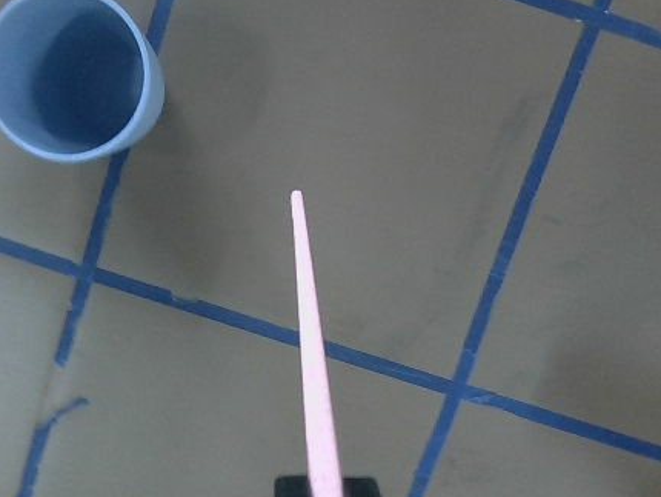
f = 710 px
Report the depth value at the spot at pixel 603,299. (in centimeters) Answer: 45.5
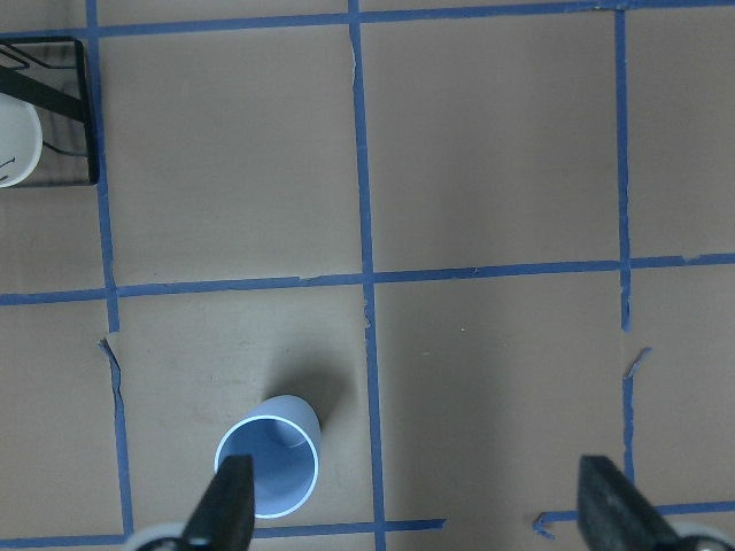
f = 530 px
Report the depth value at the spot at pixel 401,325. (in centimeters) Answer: 49.8
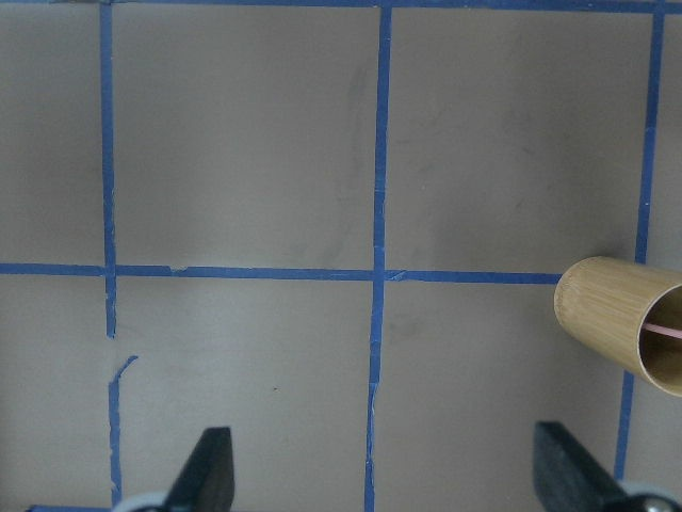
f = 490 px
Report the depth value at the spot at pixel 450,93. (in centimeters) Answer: 43.0
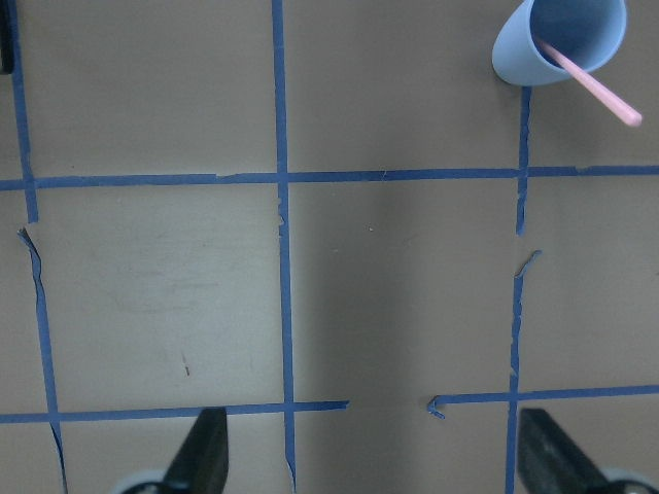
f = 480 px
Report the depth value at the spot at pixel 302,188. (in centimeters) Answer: 46.8
